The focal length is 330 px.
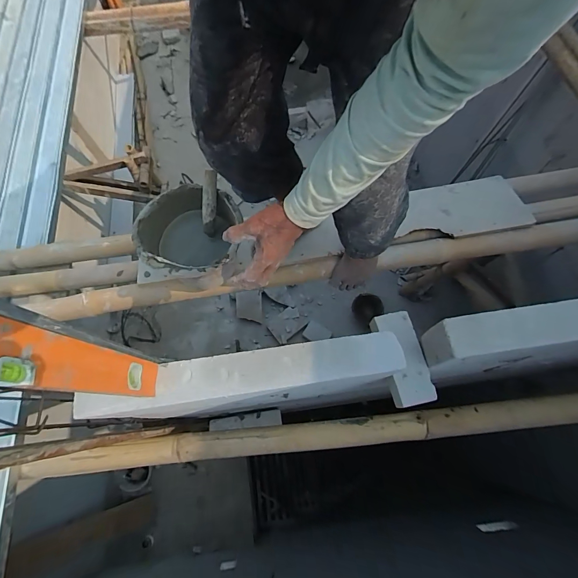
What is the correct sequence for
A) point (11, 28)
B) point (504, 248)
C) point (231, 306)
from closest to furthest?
point (504, 248)
point (11, 28)
point (231, 306)

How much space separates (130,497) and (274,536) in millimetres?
1016

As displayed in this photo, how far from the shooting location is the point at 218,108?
46.6 centimetres

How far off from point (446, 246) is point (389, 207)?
494 mm

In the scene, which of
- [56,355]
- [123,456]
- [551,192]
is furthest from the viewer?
[551,192]

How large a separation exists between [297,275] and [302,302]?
1939 mm

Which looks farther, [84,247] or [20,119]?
[20,119]

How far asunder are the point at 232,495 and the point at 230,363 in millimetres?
2213

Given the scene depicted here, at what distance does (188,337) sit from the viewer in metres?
2.75

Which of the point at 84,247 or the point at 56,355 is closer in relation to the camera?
the point at 56,355

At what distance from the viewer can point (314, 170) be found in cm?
39.7

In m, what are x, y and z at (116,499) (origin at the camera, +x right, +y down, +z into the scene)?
(-1.173, 1.429, 2.219)

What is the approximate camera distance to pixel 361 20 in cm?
37.2

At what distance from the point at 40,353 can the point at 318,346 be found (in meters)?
0.40

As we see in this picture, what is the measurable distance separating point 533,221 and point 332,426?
0.77 metres

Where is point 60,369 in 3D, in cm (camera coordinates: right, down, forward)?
(-25.6, 9.0, 36.7)

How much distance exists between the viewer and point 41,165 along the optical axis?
3.880ft

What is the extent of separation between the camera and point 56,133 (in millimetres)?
1247

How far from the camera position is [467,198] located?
3.050ft

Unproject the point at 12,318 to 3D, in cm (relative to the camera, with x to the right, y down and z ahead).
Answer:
(-26.2, 2.8, 30.9)

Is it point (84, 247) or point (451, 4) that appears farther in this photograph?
point (84, 247)

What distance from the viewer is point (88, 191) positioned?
2.32 meters

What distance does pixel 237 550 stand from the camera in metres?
2.06
